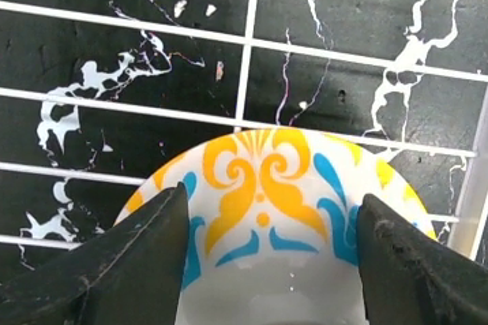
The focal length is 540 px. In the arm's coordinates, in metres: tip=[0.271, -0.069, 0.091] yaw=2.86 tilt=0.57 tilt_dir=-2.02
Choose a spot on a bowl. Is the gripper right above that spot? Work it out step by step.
Bowl: at (273, 198)
Going straight down, the gripper lands at: (269, 201)
Error right in the image ~ 0.001 m
Error up in the image ~ 0.004 m
Image right, in the arm's axes = (cos(yaw), sin(yaw)) = (cos(2.86), sin(2.86)) = (-0.961, 0.278)
Image up, in the arm's axes = (-sin(yaw), cos(yaw)) = (-0.278, -0.961)
Move = error right * image right + error up * image up = 0.001 * (-0.961, 0.278) + 0.004 * (-0.278, -0.961) = (-0.002, -0.004) m
Target = tip + move = (0.271, -0.069) + (-0.002, -0.004) = (0.269, -0.073) m
Distance to move = sqrt((-0.002)**2 + (-0.004)**2) = 0.004 m
Lined up (within 0.02 m)? 0.004 < 0.02, so yes
